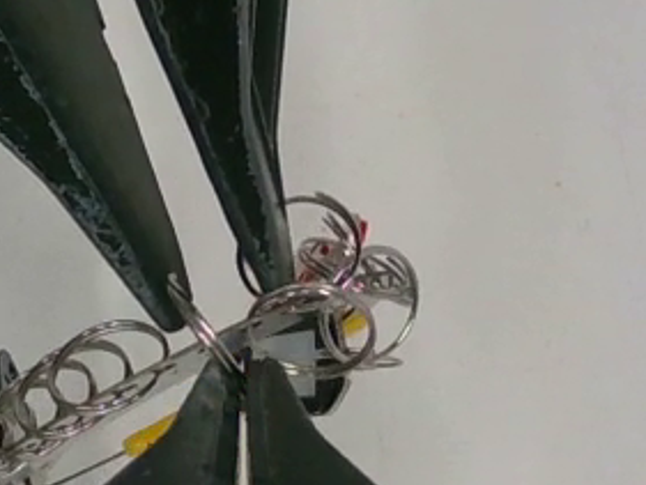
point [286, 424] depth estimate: 11 centimetres
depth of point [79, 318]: 39 centimetres
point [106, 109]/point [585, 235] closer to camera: point [106, 109]
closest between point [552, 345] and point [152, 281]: point [152, 281]
